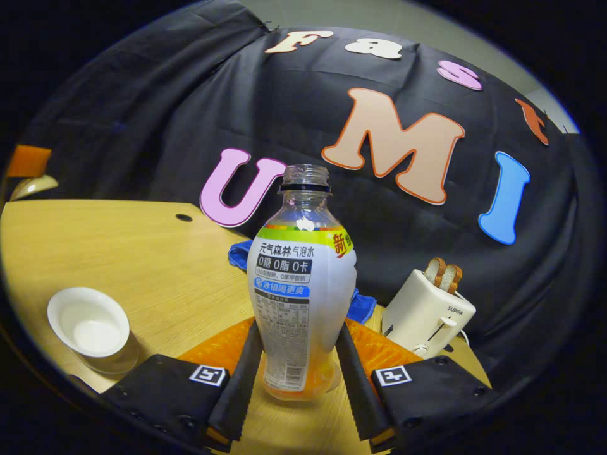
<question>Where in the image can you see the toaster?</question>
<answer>(426,309)</answer>
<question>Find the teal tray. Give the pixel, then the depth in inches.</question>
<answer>I don't see the teal tray anywhere in the frame.</answer>
